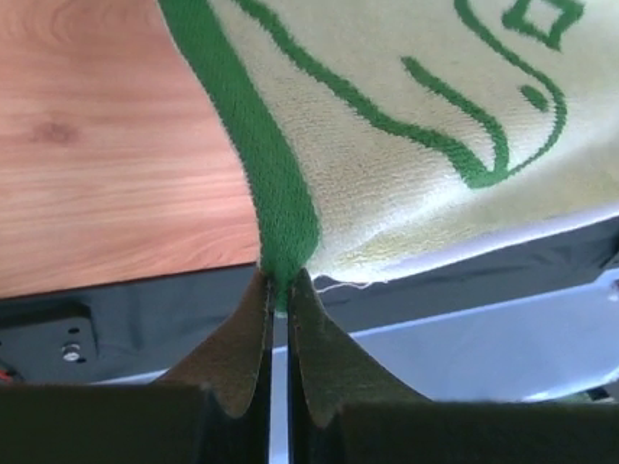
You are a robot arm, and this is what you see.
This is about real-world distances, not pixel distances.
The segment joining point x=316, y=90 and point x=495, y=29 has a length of 91 mm.
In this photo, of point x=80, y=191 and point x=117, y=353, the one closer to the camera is point x=80, y=191.
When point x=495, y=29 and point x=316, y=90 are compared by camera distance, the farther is point x=495, y=29.
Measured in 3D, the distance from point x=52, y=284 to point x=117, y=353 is 92 mm.
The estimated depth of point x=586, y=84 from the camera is 248 mm.
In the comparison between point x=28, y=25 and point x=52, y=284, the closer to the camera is point x=28, y=25.
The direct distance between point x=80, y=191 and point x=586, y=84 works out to 227 mm.
